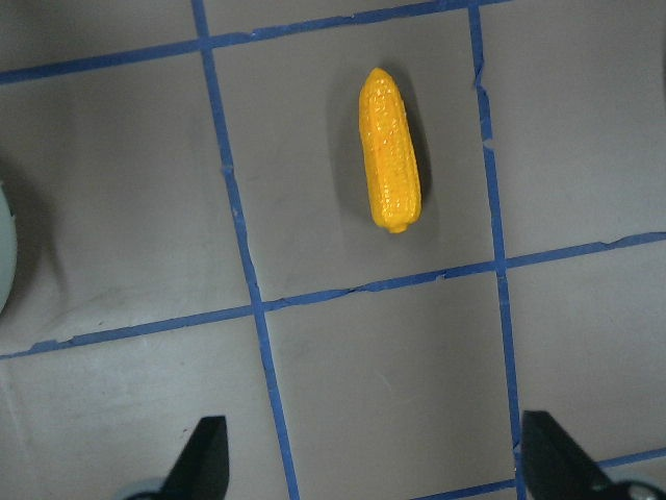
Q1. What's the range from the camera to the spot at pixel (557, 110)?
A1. 44.0 cm

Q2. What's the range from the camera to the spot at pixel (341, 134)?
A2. 43.2 cm

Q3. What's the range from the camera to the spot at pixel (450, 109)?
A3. 43.4 cm

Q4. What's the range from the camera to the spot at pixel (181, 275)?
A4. 44.5 cm

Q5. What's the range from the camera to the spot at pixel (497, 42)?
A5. 42.6 cm

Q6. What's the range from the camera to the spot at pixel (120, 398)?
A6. 46.2 cm

